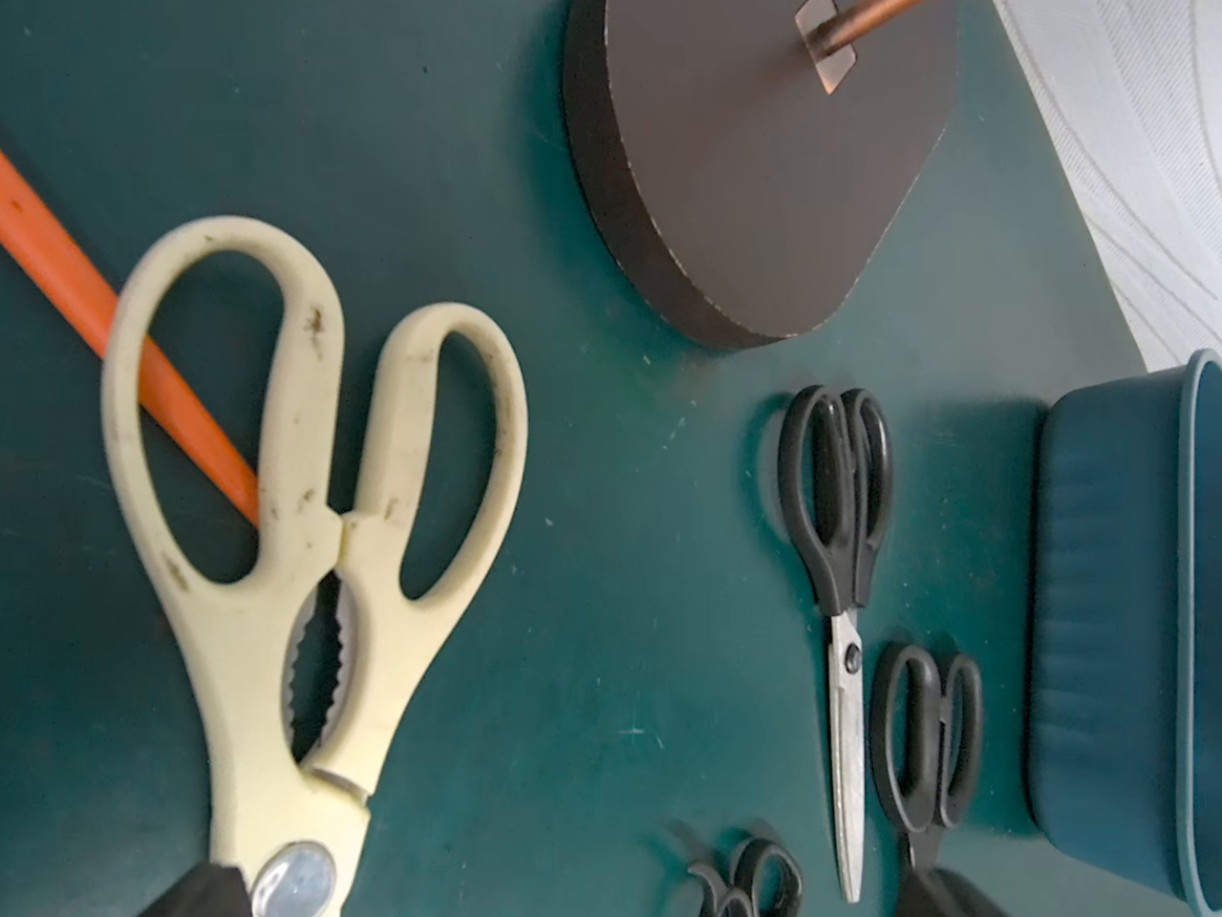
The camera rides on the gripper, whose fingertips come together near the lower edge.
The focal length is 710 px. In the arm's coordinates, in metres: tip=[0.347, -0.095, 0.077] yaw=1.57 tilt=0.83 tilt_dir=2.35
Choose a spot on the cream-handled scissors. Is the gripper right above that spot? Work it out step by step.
Cream-handled scissors: at (287, 808)
Spot straight below the gripper: (383, 792)
Offset right in the image ≈ -0.023 m
Offset up in the image ≈ 0.004 m
Image right, in the arm's axes = (cos(yaw), sin(yaw)) = (cos(1.57), sin(1.57)) = (0.001, 1.000)
Image up, in the arm's axes = (-sin(yaw), cos(yaw)) = (-1.000, 0.001)
Move = offset right · image right + offset up · image up = -0.023 · (0.001, 1.000) + 0.004 · (-1.000, 0.001) = (-0.004, -0.023) m
Target = tip + move = (0.347, -0.095) + (-0.004, -0.023) = (0.343, -0.118) m
Distance to move = √((-0.004)² + (-0.023)²) = 0.023 m
Lined up (within 0.02 m)? 0.023 ≥ 0.02, so no
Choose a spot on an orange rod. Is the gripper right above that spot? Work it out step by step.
Orange rod: at (50, 257)
Spot straight below the gripper: (383, 792)
Offset right in the image ≈ -0.060 m
Offset up in the image ≈ 0.089 m
Image right, in the arm's axes = (cos(yaw), sin(yaw)) = (cos(1.57), sin(1.57)) = (0.001, 1.000)
Image up, in the arm's axes = (-sin(yaw), cos(yaw)) = (-1.000, 0.001)
Move = offset right · image right + offset up · image up = -0.060 · (0.001, 1.000) + 0.089 · (-1.000, 0.001) = (-0.089, -0.060) m
Target = tip + move = (0.347, -0.095) + (-0.089, -0.060) = (0.258, -0.155) m
Distance to move = √((-0.089)² + (-0.060)²) = 0.107 m
Lined up (within 0.02 m)? 0.107 ≥ 0.02, so no
